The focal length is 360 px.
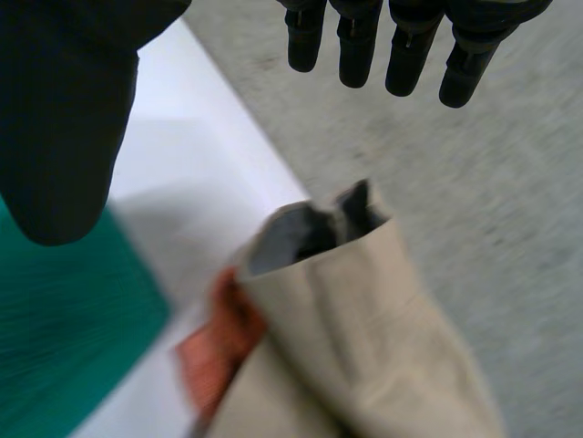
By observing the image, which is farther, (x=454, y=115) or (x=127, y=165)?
(x=454, y=115)

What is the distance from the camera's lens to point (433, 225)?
0.557 metres

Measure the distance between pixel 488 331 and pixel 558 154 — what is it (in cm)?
29.2

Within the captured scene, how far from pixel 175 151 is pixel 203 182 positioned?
3.9cm

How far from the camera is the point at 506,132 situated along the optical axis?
49.8cm

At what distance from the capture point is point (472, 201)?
53.4 centimetres

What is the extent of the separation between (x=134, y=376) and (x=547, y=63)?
578mm

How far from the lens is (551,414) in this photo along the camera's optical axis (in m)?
0.595

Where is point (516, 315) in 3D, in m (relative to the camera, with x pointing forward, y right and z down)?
(0.565, 0.362, 0.157)

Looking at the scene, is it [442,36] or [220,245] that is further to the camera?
[442,36]

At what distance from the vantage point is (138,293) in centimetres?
21.7

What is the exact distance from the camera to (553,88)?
1.547 feet

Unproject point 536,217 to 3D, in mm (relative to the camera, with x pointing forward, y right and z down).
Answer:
(519, 363, 2)

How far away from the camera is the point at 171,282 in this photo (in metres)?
0.245

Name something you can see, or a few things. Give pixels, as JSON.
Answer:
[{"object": "beige garment", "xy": [364, 338]}]

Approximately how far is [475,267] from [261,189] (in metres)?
0.358

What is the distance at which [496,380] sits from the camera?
601 millimetres

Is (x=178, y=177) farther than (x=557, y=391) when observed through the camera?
No
